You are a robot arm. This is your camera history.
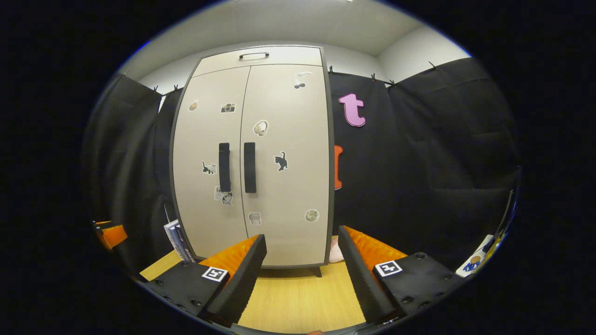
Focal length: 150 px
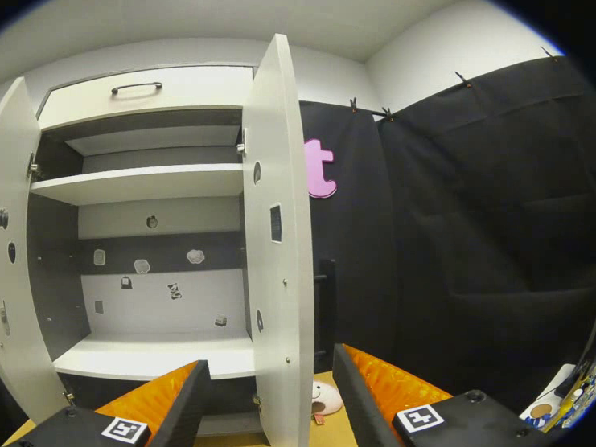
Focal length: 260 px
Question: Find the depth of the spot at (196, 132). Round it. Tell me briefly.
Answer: Roughly 58 centimeters.

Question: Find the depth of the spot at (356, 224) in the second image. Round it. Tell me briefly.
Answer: I'd say 107 centimeters.

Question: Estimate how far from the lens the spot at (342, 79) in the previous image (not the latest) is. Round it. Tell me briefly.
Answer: 100 centimeters from the camera.

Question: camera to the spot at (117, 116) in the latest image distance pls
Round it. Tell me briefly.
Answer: Roughly 39 centimeters from the viewpoint.

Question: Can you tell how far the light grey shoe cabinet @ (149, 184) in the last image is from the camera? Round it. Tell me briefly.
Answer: Approximately 49 centimeters.

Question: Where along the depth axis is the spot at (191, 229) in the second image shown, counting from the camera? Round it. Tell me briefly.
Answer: 71 centimeters or so.

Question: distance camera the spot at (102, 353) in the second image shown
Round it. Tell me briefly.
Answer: 42 centimeters, roughly.

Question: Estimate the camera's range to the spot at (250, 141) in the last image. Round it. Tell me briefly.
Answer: It's 39 centimeters away.

